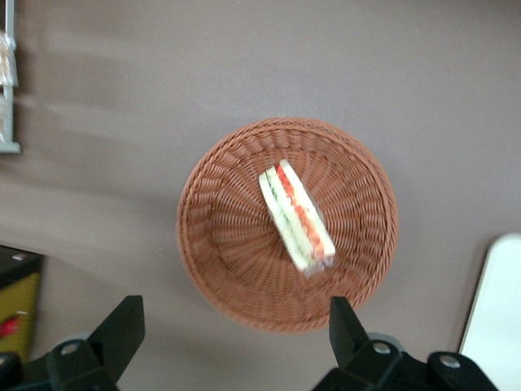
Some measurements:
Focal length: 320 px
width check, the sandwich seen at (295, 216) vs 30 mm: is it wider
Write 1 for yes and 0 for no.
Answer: 1
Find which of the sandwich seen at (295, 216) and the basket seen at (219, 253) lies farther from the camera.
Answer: basket
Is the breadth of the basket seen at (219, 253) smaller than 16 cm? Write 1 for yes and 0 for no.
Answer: 0
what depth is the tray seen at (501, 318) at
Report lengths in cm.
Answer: 49.2
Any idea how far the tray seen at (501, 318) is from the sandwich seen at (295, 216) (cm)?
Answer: 39.3
